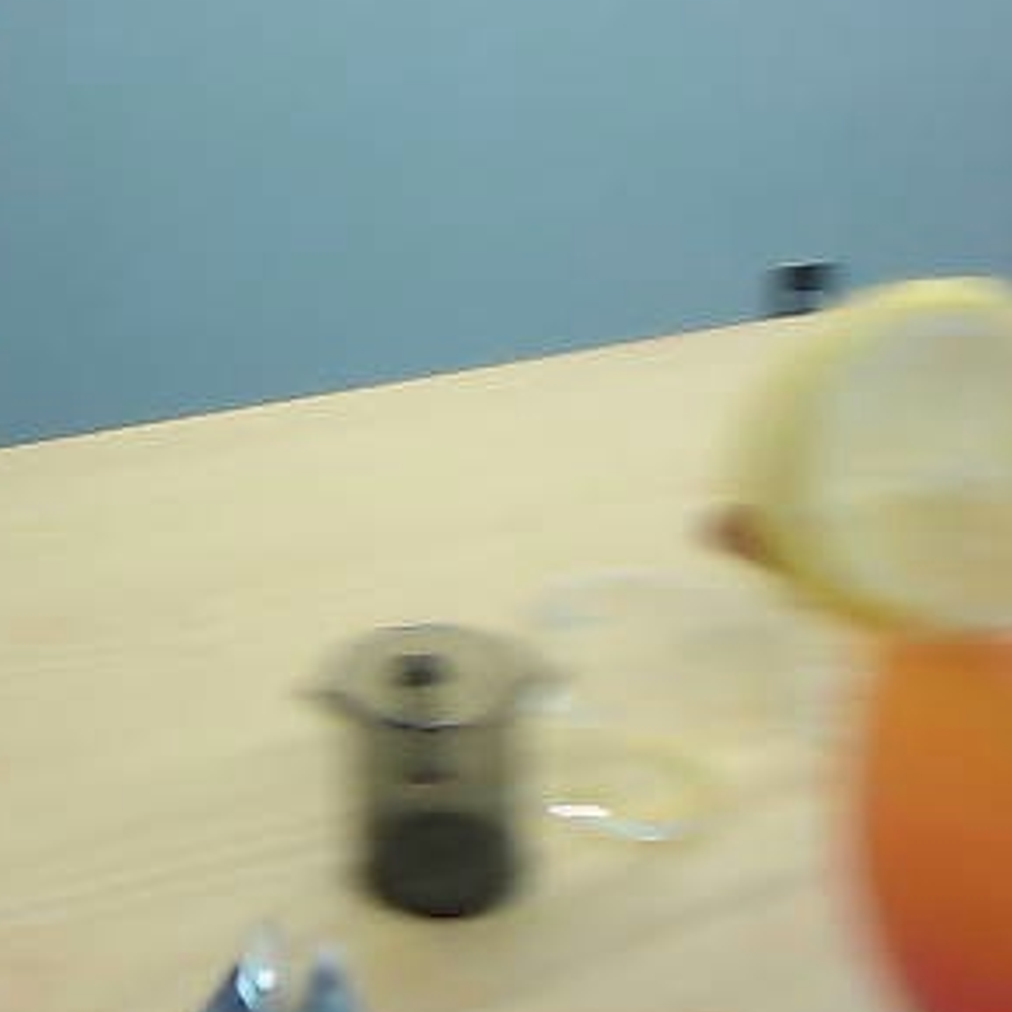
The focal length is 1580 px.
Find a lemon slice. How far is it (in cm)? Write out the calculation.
Location: (912, 460)
Endpoints: (899, 287), (927, 625)
Size in pixels = sqrt((927 - 899)^2 + (625 - 287)^2) = 339 px
Physical size: about 4.4 cm
Depth = focal length * physical size / size in pixels = 1580 * 4.4 / 339 = 20.5 cm
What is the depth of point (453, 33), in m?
1.972
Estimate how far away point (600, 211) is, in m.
2.203
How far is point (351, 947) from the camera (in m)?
0.425
